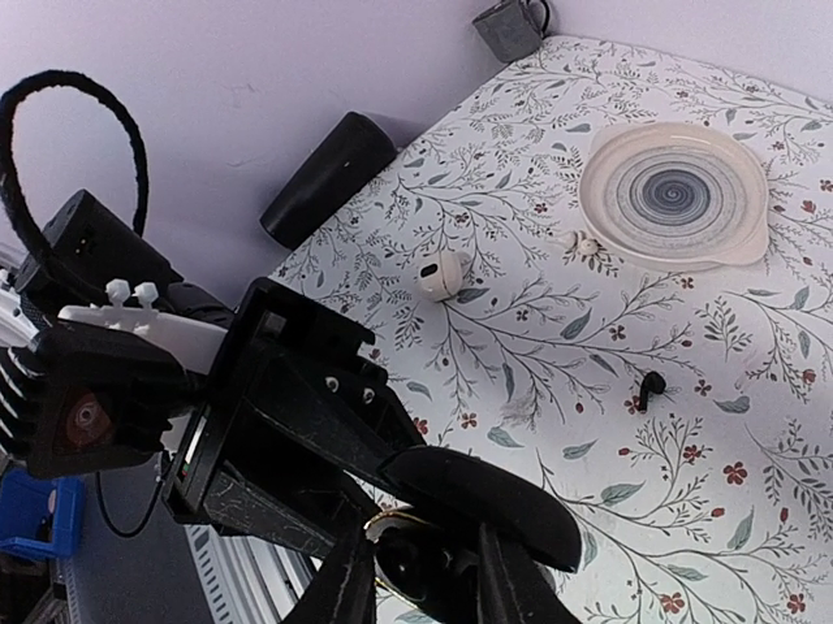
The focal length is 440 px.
I'm aiming for the swirl-patterned plate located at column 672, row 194: left or right from here?
The answer is right.
Approach-axis distance from fingertips to the swirl-patterned plate, please. Roughly is fine.
Approx. 31 cm.
